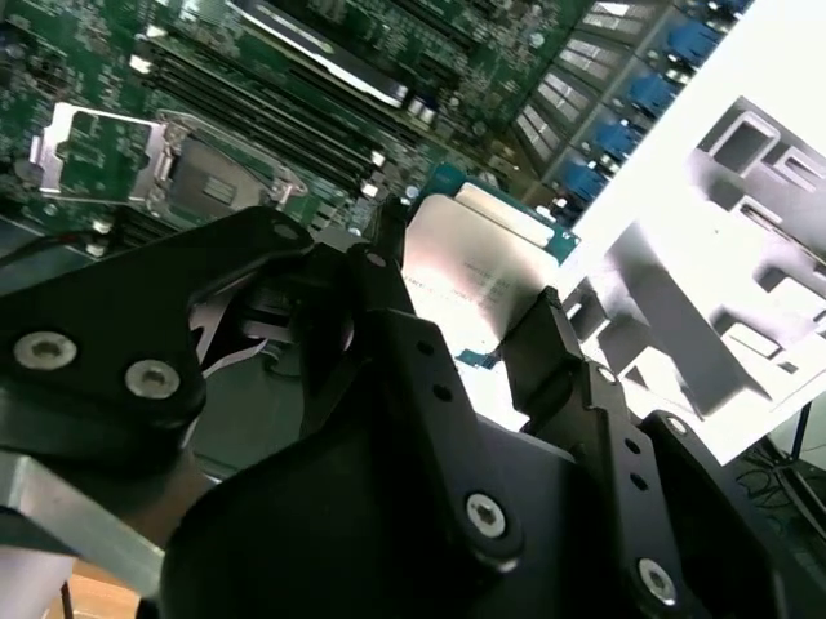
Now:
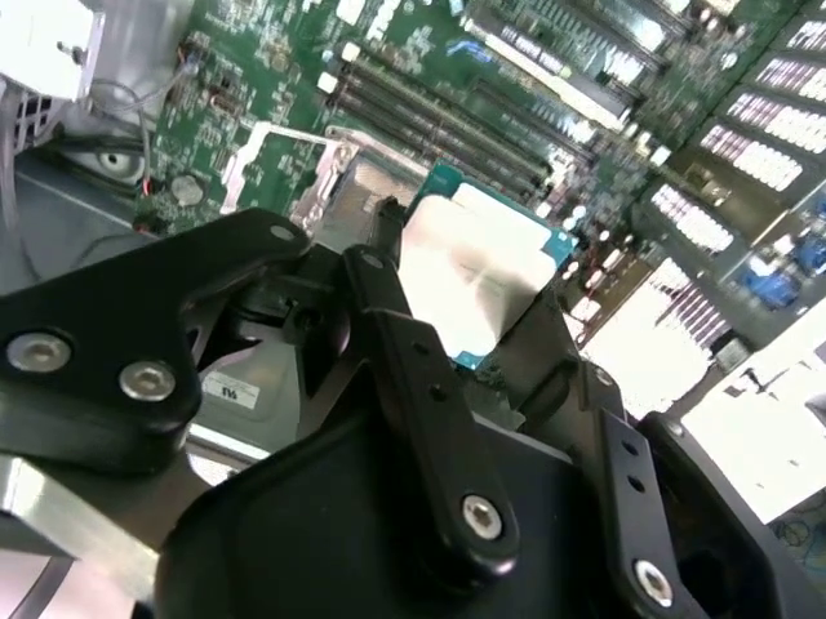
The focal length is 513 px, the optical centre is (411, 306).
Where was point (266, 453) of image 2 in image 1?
hidden
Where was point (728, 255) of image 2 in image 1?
hidden
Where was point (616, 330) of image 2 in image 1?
hidden
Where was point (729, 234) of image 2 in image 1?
hidden
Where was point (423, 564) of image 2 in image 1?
on the gripper
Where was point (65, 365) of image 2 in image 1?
on the gripper
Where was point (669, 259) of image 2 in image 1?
hidden
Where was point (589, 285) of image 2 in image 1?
hidden
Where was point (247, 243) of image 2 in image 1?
on the gripper
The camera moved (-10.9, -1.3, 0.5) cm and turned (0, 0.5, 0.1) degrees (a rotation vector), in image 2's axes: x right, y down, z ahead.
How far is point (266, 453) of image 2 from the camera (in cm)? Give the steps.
Match in image 1: hidden, so can't triangulate
Depth by eye ≈ 24.4 cm
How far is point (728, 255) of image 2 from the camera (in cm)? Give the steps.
Match in image 1: hidden, so can't triangulate
Depth by eye ≈ 23.9 cm
